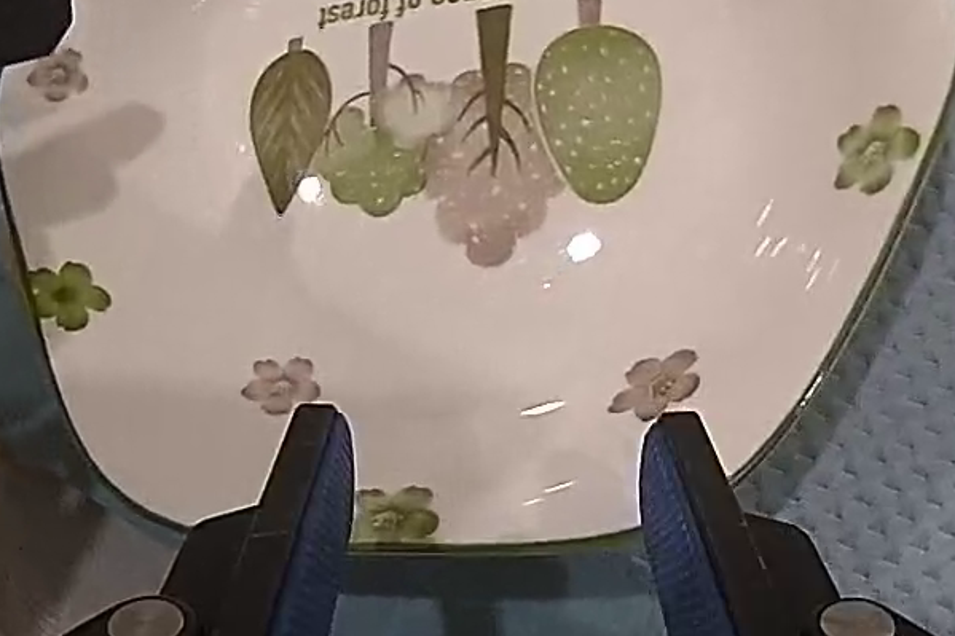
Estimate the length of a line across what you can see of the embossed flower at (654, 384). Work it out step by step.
Actual size ≈ 1.6 cm
Opposite edges: (609, 412), (695, 360)
Size in pixels = √((695 - 609)² + (412 - 360)²) = 100 px
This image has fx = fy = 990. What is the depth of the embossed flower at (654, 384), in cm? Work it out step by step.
Distance from the camera = focal length × actual size / size in pixels = 990 × 1.6 / 100 = 15.8 cm
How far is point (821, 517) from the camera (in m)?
0.15
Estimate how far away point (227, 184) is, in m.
0.20
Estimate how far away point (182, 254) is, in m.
0.19
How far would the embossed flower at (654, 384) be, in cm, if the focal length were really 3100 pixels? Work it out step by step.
Distance from the camera = focal length × actual size / size in pixels = 3100 × 1.6 / 100 = 49.6 cm
